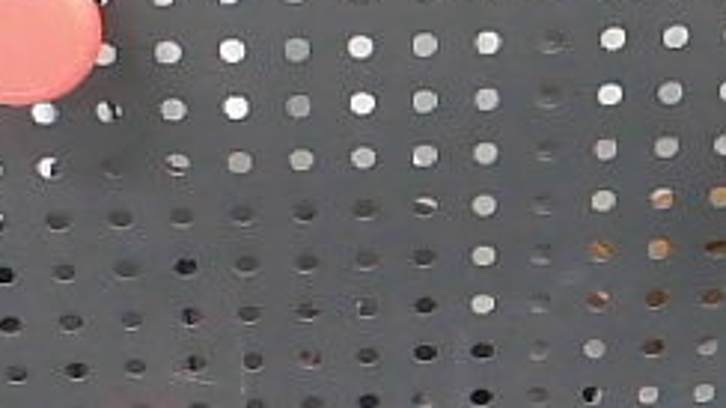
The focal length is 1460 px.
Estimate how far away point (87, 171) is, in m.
0.371
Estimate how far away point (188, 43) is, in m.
0.358
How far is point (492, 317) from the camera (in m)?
0.401
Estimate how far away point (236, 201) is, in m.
0.380
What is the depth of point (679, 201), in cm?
38.8
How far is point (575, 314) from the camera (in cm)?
40.2
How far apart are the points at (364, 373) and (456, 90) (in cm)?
8.9
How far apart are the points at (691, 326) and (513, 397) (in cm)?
5.4
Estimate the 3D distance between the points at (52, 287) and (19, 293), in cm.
0.9
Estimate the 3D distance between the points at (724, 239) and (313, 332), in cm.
11.4
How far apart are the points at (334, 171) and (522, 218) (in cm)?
5.2
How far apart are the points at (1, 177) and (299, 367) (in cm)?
9.6
